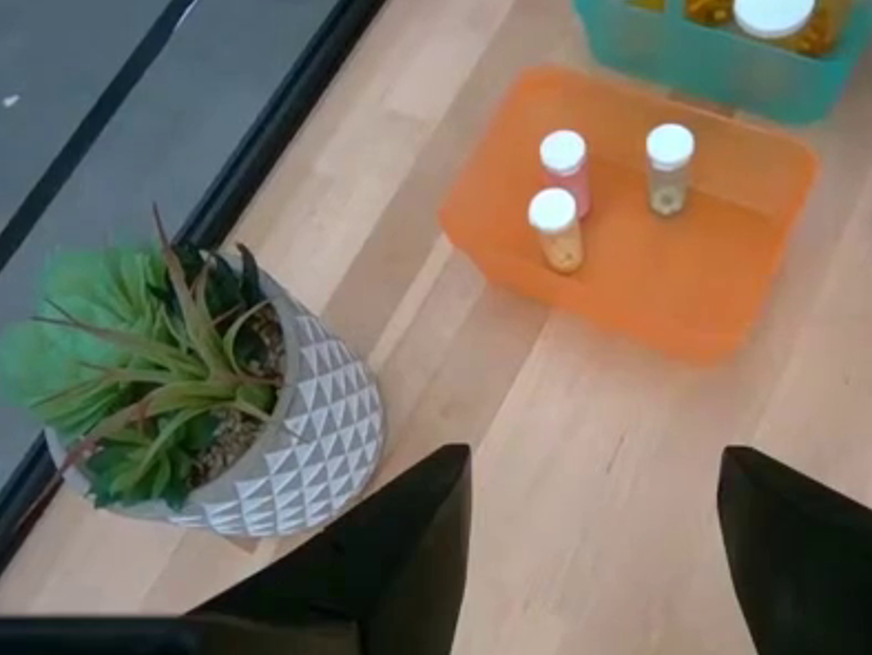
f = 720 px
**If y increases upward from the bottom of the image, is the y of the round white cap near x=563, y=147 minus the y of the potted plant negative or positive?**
positive

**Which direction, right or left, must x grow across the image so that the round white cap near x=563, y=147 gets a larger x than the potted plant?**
right

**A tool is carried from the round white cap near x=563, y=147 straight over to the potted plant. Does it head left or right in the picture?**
left

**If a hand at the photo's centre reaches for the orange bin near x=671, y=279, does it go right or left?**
right

